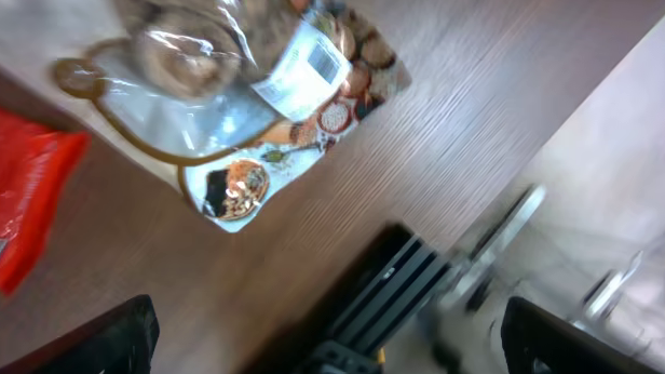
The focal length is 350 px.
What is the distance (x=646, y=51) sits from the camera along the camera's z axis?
0.975 feet

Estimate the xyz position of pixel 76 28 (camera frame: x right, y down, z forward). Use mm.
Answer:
(-110, -68, 148)

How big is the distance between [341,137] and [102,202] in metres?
0.15

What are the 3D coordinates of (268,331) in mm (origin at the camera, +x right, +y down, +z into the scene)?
(-51, 114, 275)

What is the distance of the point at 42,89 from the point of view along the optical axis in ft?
0.54

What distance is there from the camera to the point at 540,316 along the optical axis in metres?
0.08

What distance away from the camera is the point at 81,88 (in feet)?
0.55

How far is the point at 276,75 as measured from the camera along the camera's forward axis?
183 mm

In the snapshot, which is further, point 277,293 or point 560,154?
point 560,154

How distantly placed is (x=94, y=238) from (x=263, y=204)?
0.10 m

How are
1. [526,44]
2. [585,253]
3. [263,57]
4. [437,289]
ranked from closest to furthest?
[263,57]
[526,44]
[437,289]
[585,253]

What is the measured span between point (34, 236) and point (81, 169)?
0.133ft

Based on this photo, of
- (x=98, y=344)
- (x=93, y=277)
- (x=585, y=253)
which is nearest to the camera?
(x=98, y=344)

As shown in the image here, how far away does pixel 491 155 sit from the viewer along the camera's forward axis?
284mm

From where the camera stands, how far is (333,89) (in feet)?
0.67

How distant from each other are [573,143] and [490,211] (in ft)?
0.32

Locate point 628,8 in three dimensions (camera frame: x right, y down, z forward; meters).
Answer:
(0.234, -0.141, 0.275)

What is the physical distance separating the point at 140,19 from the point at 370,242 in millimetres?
206

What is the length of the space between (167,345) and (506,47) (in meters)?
0.33

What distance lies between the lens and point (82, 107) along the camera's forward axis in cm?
17.5

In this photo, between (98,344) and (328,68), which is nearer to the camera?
(98,344)

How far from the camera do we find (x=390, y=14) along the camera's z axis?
0.22m

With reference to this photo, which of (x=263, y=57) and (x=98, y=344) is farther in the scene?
(x=263, y=57)
